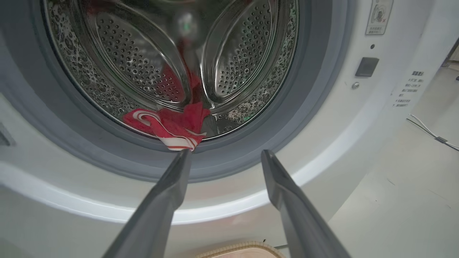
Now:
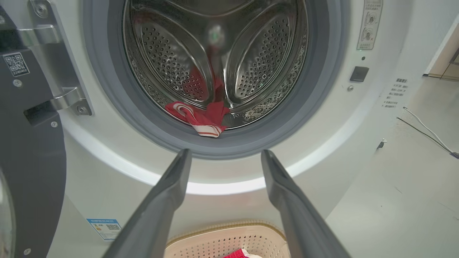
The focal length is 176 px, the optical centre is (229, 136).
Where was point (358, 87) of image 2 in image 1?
[365, 84]
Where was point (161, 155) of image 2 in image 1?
[120, 185]
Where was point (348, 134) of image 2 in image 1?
[352, 140]
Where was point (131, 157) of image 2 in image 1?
[80, 190]
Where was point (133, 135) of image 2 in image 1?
[77, 165]
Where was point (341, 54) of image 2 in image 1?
[347, 41]
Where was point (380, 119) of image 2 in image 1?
[389, 121]
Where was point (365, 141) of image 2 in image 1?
[370, 146]
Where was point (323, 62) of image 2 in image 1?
[323, 53]
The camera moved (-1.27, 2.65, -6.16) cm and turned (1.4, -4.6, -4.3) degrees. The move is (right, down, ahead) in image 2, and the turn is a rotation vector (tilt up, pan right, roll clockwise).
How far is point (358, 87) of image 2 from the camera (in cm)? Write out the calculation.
Match in image 1: (365, 84)
Lens distortion: small
With the camera's turn undone = (365, 84) rotated by (-1.4, 4.6, 4.3) degrees = (392, 97)
Shift in x = 392 − 358 = 34 px
Pixels from centre = 392 − 229 = 163 px
Depth = (focal length × move right − pixels from centre × move ahead) / shift = (176 × (-1.27) − 163 × (-6.16)) / 34 = (-223.52 − (-1004.08)) / 34 = 780.56 / 34 = 23.0 cm
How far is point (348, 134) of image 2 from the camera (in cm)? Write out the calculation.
Match in image 1: (352, 140)
Lens distortion: small
With the camera's turn undone = (352, 140) rotated by (-1.4, 4.6, 4.3) degrees = (374, 155)
Shift in x = 374 − 348 = 26 px
Pixels from centre = 374 − 229 = 145 px
Depth = (focal length × move right − pixels from centre × move ahead) / shift = (176 × (-1.27) − 145 × (-6.16)) / 26 = (-223.52 − (-893.2)) / 26 = 669.68 / 26 = 25.8 cm
